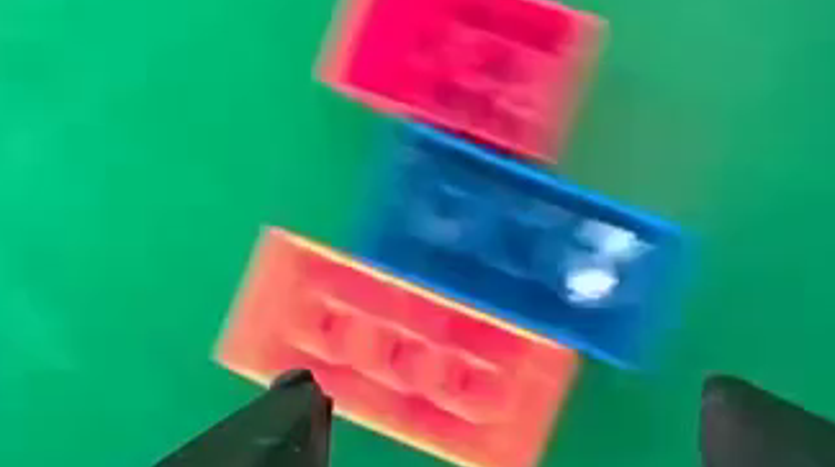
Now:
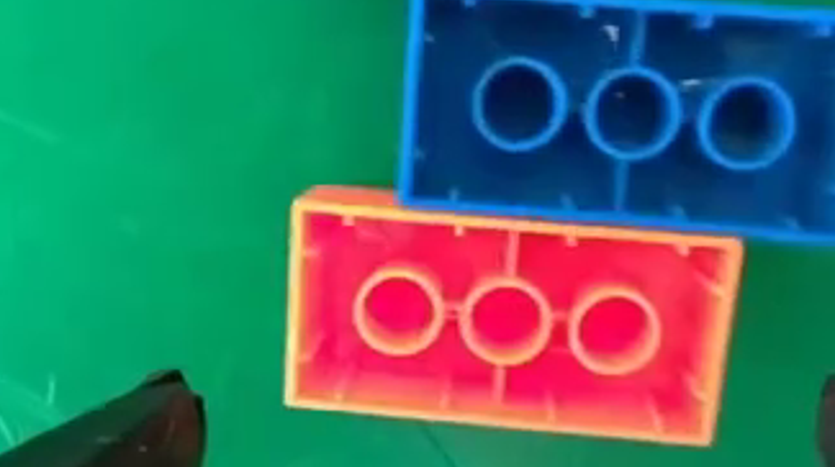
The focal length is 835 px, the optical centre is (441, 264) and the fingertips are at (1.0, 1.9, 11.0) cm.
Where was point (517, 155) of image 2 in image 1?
[438, 250]
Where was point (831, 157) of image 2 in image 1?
[639, 313]
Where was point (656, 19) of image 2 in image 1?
[547, 190]
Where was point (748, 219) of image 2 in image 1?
[581, 339]
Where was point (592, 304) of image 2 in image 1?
[464, 365]
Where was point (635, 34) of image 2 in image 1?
[531, 196]
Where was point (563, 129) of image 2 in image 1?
[464, 237]
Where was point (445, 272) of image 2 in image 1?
[369, 313]
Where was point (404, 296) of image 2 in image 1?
[336, 320]
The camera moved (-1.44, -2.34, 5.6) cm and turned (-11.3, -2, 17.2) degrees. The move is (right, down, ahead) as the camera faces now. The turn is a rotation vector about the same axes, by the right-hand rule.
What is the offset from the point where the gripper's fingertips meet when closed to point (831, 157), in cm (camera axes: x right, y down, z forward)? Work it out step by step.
Same point in image 1: (639, 313)
Lens distortion: small
Corrected for the turn = (639, 313) rotated by (11.3, 2, -17.2) degrees = (654, 83)
Disparity in x = 654 − 831 = -177 px
Pixels from centre = 654 − 441 = 213 px
Depth = (focal length × move right − pixels from centre × move ahead) ÷ disparity = (835 × (-1.44) − 213 × 5.6) ÷ (-177) = (-1202.4 − 1192.8) ÷ (-177) = -2395.2 ÷ (-177) = 13.5 cm
Right of the camera = (x − centre x) × depth ÷ focal length = (831 − 441) × 13.5 ÷ 835 = 6.3 cm
Down from the camera = (y − centre y) × depth ÷ focal length = (157 − 264) × 13.5 ÷ 835 = -1.7 cm
Offset = (right, down, depth) − fingertips = (6.3, -1.7, 13.5) − (1.0, 1.9, 11.0) = (5.3, -3.6, 2.5) cm
Between the fingers? no
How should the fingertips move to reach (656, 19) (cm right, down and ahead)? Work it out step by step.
Same point in image 1: (547, 190)
Lens distortion: small
Corrected for the turn = (547, 190) rotated by (11.3, 2, -17.2) degrees = (528, -14)
Disparity in x = 528 − 656 = -128 px
Pixels from centre = 528 − 441 = 87 px
Depth = (focal length × move right − pixels from centre × move ahead) ÷ disparity = (835 × (-1.44) − 87 × 5.6) ÷ (-128) = (-1202.4 − 487.2) ÷ (-128) = -1689.6 ÷ (-128) = 13.2 cm
Right of the camera = (x − centre x) × depth ÷ focal length = (656 − 441) × 13.2 ÷ 835 = 3.4 cm
Down from the camera = (y − centre y) × depth ÷ focal length = (19 − 264) × 13.2 ÷ 835 = -3.9 cm
Offset = (right, down, depth) − fingertips = (3.4, -3.9, 13.2) − (1.0, 1.9, 11.0) = (2.4, -5.8, 2.2) cm
Between the fingers? no
